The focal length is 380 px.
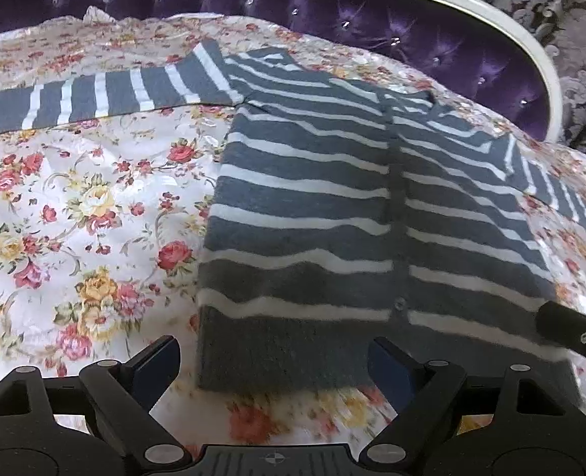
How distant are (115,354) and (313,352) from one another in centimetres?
10.8

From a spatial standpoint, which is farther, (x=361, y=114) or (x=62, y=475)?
(x=361, y=114)

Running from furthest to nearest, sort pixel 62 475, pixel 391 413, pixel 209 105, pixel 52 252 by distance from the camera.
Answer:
1. pixel 209 105
2. pixel 52 252
3. pixel 391 413
4. pixel 62 475

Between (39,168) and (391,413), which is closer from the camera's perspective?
(391,413)

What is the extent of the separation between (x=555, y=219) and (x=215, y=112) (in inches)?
16.55

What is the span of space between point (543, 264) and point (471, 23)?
49.6 centimetres

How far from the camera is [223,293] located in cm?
21.0

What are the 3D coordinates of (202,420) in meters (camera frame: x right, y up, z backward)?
(-0.043, -0.087, -0.163)

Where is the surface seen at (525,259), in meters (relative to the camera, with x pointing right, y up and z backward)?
(0.213, -0.017, -0.297)

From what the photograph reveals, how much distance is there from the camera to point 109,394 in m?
0.077

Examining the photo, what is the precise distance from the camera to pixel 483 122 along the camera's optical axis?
1.789ft

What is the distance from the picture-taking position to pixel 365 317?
219 mm

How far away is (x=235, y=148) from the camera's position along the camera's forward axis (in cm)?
29.9

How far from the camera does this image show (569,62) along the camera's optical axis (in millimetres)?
550

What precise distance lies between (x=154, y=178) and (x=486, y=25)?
652 mm

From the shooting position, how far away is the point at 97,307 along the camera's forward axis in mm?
200

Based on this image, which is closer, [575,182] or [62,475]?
[62,475]

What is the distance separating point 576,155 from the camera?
60.3cm

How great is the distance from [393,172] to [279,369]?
0.690 ft

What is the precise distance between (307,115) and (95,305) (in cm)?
26.4

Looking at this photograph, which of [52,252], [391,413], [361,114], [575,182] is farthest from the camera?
[575,182]

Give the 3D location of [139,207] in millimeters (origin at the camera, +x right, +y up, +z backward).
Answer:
(-113, 23, -261)

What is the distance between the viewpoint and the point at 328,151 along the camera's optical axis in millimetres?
323
